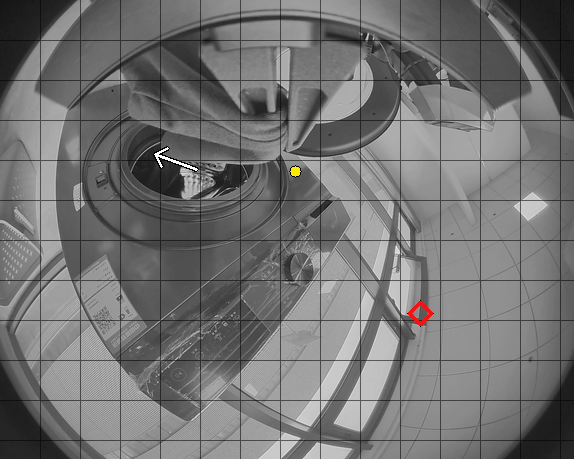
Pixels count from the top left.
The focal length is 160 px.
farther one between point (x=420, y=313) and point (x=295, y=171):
point (x=420, y=313)
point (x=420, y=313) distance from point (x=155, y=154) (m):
2.760
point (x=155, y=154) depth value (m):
0.328
